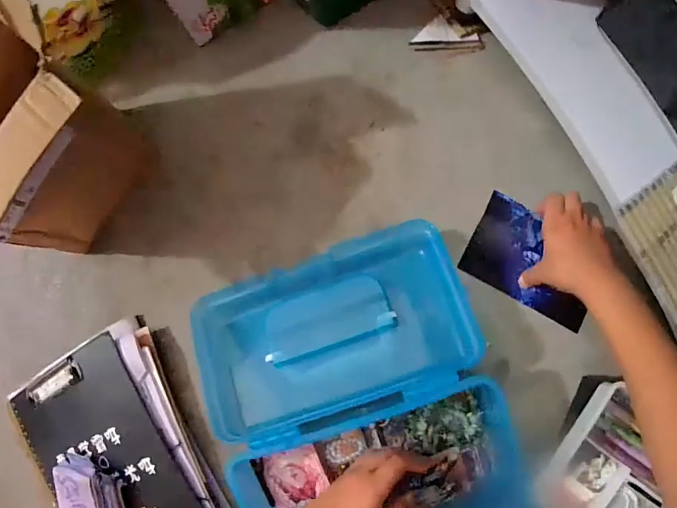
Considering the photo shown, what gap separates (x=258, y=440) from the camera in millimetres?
378

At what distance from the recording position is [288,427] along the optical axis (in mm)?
376

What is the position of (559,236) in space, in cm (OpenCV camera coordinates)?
(21.1, -2.2, 40.5)

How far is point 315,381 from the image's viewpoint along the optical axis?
429 mm

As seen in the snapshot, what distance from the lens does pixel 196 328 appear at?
1.411 feet

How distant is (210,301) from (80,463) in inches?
9.69

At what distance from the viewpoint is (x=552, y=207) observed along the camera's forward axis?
42.6 centimetres

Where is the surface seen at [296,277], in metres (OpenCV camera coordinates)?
(-0.042, 0.023, 0.459)

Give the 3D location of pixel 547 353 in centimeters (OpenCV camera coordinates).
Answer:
(22.8, 10.5, 45.4)

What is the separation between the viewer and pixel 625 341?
0.30m

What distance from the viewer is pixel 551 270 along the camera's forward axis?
39.9 centimetres

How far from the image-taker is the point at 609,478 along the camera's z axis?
347mm

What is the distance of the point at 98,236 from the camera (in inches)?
20.09
